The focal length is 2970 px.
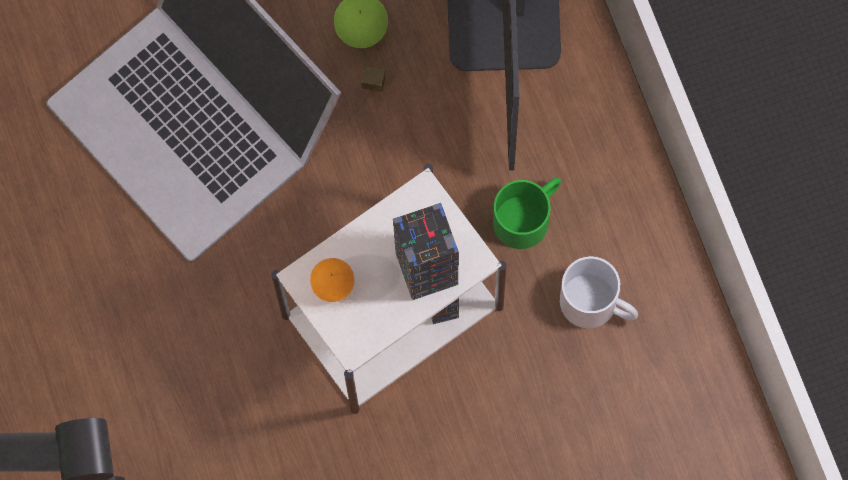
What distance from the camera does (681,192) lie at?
446.4 centimetres

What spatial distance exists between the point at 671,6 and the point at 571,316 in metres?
1.134

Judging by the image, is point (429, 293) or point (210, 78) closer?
point (429, 293)

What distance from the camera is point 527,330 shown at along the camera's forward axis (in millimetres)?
4415

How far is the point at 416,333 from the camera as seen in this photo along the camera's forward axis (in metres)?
4.403

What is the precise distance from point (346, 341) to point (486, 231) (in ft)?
1.308

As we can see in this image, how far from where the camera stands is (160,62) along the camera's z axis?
4.509 m

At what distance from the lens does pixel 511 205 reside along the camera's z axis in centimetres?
445.8

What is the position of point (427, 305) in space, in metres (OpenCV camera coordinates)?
(0.005, 0.092, 4.157)

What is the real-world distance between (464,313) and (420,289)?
1.016 feet

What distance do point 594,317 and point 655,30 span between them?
0.430m

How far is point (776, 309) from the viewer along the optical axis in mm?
5214

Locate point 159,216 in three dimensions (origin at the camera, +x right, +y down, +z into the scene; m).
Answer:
(-0.397, -0.035, 4.451)

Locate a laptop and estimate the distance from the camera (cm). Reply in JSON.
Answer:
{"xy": [199, 115], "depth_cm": 448.8}

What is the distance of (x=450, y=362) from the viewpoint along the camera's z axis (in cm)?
440.4

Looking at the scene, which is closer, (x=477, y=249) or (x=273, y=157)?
(x=477, y=249)

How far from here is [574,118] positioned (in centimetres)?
449.4
